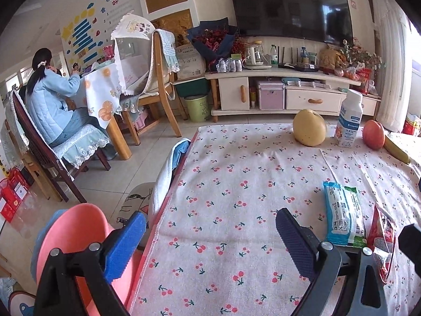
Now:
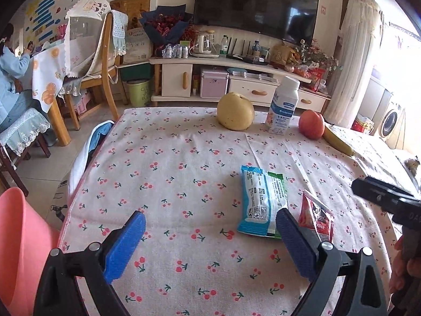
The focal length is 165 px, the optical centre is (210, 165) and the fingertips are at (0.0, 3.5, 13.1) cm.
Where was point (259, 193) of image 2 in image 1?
[342, 207]
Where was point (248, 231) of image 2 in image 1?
[334, 242]
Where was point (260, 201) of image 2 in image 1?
[343, 214]
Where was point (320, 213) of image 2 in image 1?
[387, 222]
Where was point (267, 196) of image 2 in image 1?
[347, 209]
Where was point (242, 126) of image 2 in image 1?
[317, 142]
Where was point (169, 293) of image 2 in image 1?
[264, 302]
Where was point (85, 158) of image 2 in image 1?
[169, 176]
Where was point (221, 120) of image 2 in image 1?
[297, 137]
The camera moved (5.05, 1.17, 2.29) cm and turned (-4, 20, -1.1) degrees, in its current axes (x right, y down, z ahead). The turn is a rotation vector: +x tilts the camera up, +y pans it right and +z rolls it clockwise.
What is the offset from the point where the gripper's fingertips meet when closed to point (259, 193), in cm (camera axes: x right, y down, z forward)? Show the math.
Match in image 1: (342, 207)
Lens distortion: too large to triangulate
Depth ≈ 20.6 cm
Right of the camera ≈ 6.5 cm
Down from the camera ≈ 3.7 cm
Offset = (right, down, depth) - fingertips = (6.5, 3.7, 20.6) - (0.0, 3.5, 13.1) = (6.5, 0.2, 7.5) cm
Between the fingers? no
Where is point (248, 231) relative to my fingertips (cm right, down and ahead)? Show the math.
Match in image 1: (334, 242)
Lens distortion: too large to triangulate
Depth ≈ 18.2 cm
Right of the camera ≈ 4.6 cm
Down from the camera ≈ 7.8 cm
Offset = (right, down, depth) - fingertips = (4.6, 7.8, 18.2) - (0.0, 3.5, 13.1) = (4.6, 4.3, 5.1) cm
Between the fingers? no
